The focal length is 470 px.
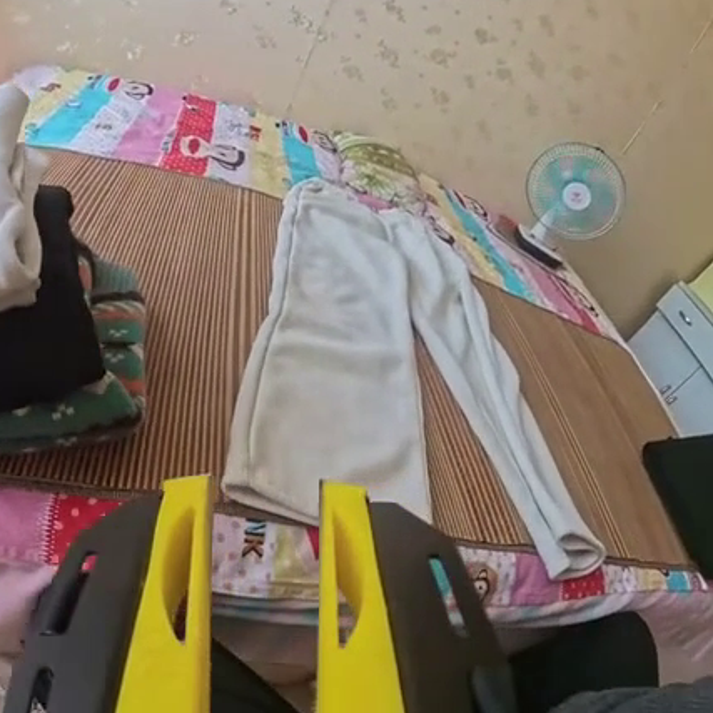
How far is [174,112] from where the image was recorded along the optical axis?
5.481 ft

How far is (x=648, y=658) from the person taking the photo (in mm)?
747

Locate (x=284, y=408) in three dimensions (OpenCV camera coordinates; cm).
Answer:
(-11.0, 7.8, 71.5)

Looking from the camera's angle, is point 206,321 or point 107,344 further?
point 206,321

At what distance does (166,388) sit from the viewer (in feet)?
2.21

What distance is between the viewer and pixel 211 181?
1.30 m

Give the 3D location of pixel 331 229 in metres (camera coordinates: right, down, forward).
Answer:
(-0.061, -0.348, 1.292)

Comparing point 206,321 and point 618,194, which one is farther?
point 618,194

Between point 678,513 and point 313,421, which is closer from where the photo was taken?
point 313,421

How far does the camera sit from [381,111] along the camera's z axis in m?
2.14

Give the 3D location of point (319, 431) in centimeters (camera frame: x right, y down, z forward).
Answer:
(-5.7, 11.5, 72.0)

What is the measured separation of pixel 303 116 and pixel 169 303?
1642 millimetres

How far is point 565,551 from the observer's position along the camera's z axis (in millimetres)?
794

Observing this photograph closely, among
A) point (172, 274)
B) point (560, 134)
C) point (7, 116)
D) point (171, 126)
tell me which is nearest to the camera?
point (7, 116)

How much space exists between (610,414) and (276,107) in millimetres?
1852

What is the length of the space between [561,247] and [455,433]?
2199 millimetres

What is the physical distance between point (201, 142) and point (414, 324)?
988 millimetres

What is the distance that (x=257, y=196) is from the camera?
1339mm

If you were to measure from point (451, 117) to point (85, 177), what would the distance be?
173.8 cm

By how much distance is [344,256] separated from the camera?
121.5 centimetres

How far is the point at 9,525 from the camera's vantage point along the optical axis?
420 mm

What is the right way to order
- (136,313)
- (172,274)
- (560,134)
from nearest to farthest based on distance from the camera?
(136,313) < (172,274) < (560,134)

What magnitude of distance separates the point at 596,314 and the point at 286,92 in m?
1.69
